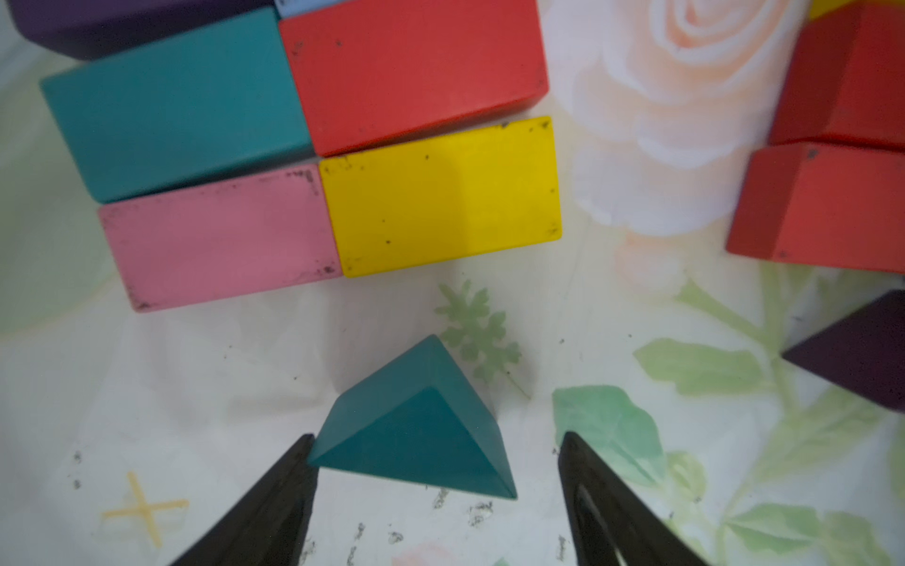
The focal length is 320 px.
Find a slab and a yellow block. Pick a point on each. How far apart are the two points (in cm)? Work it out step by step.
Slab: pixel (237, 237), depth ≈ 8.4 cm
Yellow block: pixel (448, 197), depth ≈ 8.3 cm
Offset in the image plane ≈ 5.6 cm
Depth offset = 8.4 - 8.3 = 0.1 cm
Total distance = √(offset in the image plane² + depth offset²) = √(5.6² + 0.1²) = 5.6 cm
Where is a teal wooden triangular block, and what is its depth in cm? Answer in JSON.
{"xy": [410, 427], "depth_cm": 8.0}
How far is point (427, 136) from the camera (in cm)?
8.7
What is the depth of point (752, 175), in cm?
9.3
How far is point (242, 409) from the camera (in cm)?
11.0
